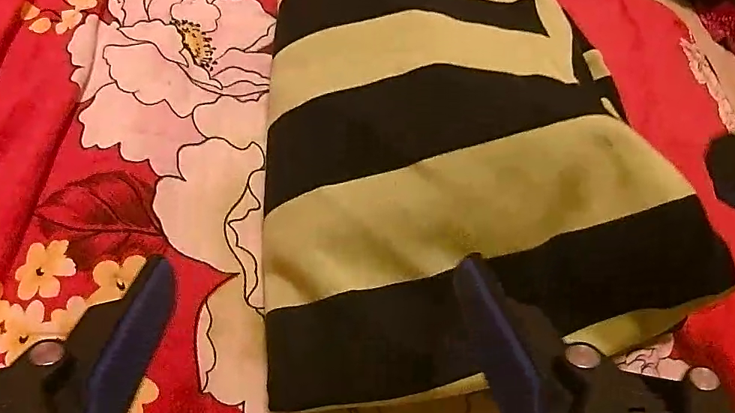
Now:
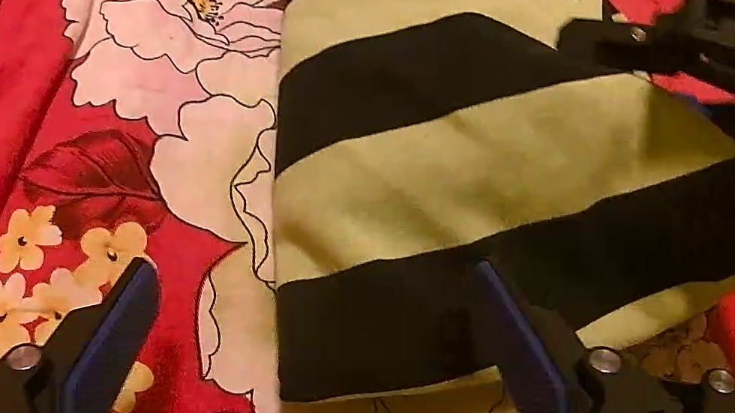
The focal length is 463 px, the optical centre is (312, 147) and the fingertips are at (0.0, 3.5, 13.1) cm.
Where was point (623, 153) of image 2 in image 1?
[576, 194]
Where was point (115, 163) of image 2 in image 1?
[121, 202]
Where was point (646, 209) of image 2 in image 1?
[596, 245]
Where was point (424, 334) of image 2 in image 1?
[396, 353]
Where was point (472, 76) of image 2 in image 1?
[440, 123]
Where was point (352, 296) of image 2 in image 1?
[331, 320]
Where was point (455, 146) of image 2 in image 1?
[420, 191]
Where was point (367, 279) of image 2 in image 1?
[343, 307]
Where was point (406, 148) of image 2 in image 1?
[378, 192]
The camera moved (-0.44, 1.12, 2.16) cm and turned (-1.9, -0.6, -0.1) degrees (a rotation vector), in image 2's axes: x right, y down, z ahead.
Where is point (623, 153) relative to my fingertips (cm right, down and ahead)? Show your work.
Same point in image 1: (576, 194)
Lens distortion: too large to triangulate
Estimated depth: about 12.5 cm
Right of the camera: about 10.0 cm
Down from the camera: about 0.2 cm
From the fingertips = (right, down, depth) - fingertips = (10.0, 0.2, 12.5) - (0.0, 3.5, 13.1) = (10.0, -3.3, -0.6) cm
Between the fingers? no
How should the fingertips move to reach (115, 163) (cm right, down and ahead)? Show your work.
Same point in image 1: (121, 202)
Lens distortion: too large to triangulate
Estimated depth: about 16.8 cm
Right of the camera: about -7.7 cm
Down from the camera: about 0.6 cm
From the fingertips = (right, down, depth) - fingertips = (-7.7, 0.6, 16.8) - (0.0, 3.5, 13.1) = (-7.7, -2.9, 3.7) cm
Between the fingers? no
